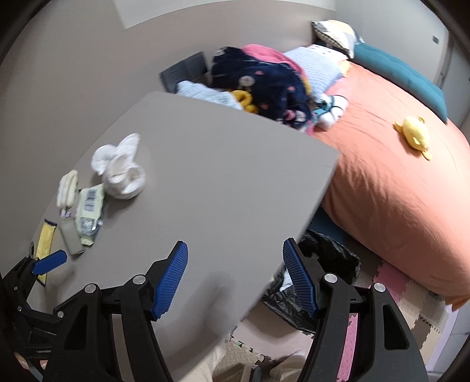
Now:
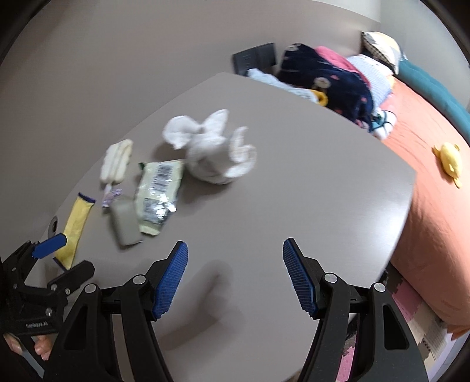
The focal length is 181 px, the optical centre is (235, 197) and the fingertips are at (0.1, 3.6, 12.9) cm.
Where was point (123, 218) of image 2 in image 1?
[68, 234]
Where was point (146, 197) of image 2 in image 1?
[81, 216]
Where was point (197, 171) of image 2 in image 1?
[109, 191]
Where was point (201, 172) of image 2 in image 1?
[111, 192]
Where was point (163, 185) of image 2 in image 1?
[91, 205]
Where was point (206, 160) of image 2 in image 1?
[110, 182]
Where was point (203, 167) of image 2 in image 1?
[110, 188]
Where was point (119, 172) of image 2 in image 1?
[69, 198]
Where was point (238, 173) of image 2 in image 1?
[132, 189]
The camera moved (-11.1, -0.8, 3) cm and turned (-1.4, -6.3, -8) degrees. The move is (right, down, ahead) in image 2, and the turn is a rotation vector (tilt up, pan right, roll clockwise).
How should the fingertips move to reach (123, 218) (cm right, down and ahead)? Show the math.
Match in image 1: (68, 234)
Lens distortion: too large to triangulate
Depth by eye ≈ 18.7 cm
Right of the camera ≈ -13.4 cm
Down from the camera ≈ 2.6 cm
From the fingertips = (right, down, depth) - fingertips = (-13.4, 2.6, 18.7) - (0.1, 3.6, 12.9) = (-13.5, -1.0, 5.8) cm
Between the fingers? no
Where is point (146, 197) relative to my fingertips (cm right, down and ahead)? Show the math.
Match in image 1: (81, 216)
Lens distortion: too large to triangulate
Depth by eye ≈ 19.8 cm
Right of the camera ≈ -10.7 cm
Down from the camera ≈ -0.1 cm
From the fingertips = (right, down, depth) - fingertips = (-10.7, -0.1, 19.8) - (0.1, 3.6, 12.9) = (-10.8, -3.7, 6.9) cm
Between the fingers? no
